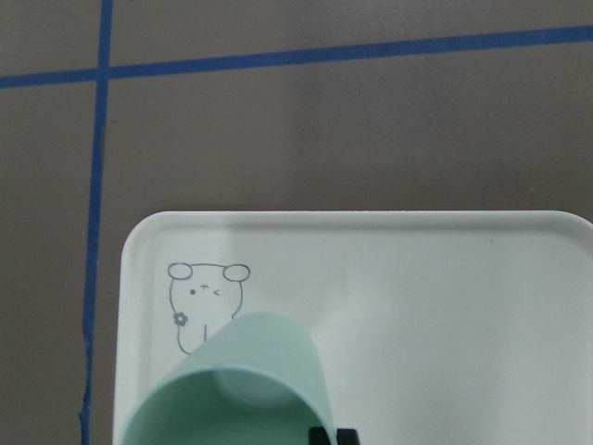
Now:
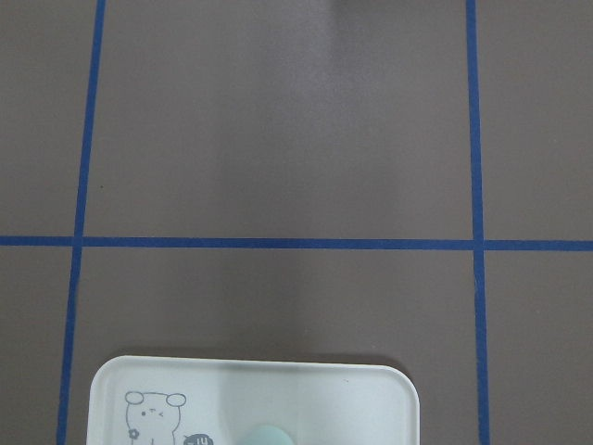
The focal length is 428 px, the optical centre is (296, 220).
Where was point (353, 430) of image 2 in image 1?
[503, 312]
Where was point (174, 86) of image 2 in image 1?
out of view
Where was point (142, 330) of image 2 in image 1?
[188, 182]
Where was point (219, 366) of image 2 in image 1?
[294, 223]
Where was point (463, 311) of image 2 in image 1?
out of view
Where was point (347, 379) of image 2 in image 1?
[491, 236]
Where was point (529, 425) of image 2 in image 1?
out of view
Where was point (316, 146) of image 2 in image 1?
out of view
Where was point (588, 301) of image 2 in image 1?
out of view
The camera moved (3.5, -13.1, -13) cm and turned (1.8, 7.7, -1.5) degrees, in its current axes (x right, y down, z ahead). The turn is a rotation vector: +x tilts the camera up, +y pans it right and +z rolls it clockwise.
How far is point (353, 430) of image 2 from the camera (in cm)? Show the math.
Same point in image 1: (503, 312)
Lens distortion: small
Corrected for the turn = (503, 312) rotated by (-1.8, -7.7, 1.5) degrees = (435, 325)
Shift in y = 325 - 430 = -105 px
Pixels from centre = 325 - 220 = 105 px
Depth = (focal length * move down - pixels from centre * move ahead) / shift = (428 * (-13.1) - 105 * (-13)) / (-105) = (-5606.8 - (-1365)) / (-105) = -4241.8 / (-105) = 40.4 cm
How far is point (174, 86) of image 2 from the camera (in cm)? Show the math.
Same point in image 1: out of view, so can't triangulate
Estimated depth ≈ 45.7 cm
